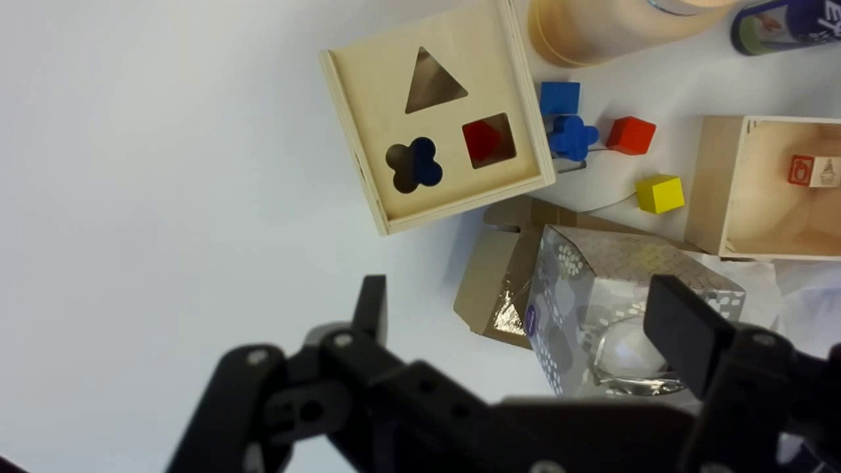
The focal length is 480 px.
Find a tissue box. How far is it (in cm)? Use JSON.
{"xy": [591, 315], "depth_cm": 32.3}
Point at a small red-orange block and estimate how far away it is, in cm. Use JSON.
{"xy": [633, 135], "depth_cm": 45.9}
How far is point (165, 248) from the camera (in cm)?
51.4
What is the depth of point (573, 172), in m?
0.50
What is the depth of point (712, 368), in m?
0.12
